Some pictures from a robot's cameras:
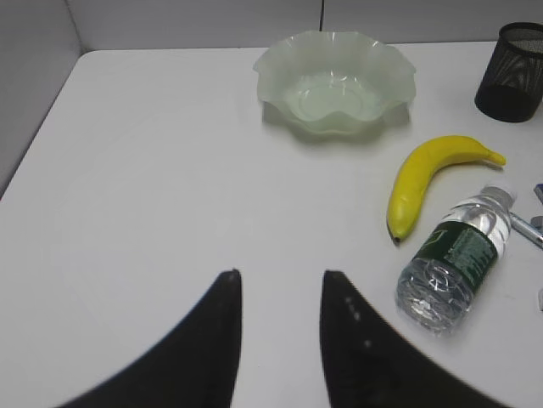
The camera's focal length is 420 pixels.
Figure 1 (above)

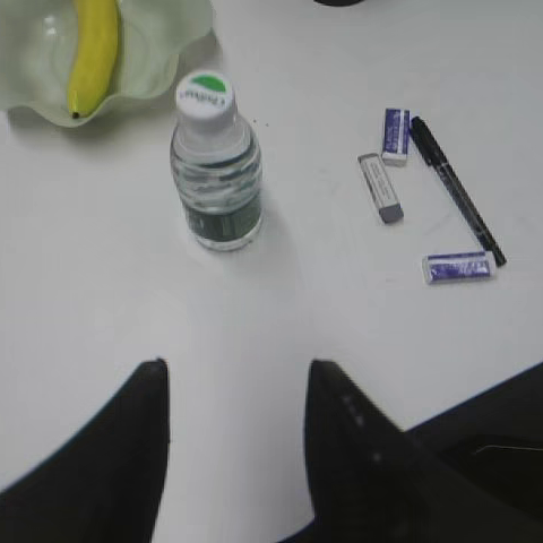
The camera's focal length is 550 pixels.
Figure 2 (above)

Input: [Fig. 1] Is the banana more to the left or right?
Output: right
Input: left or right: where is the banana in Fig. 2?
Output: left
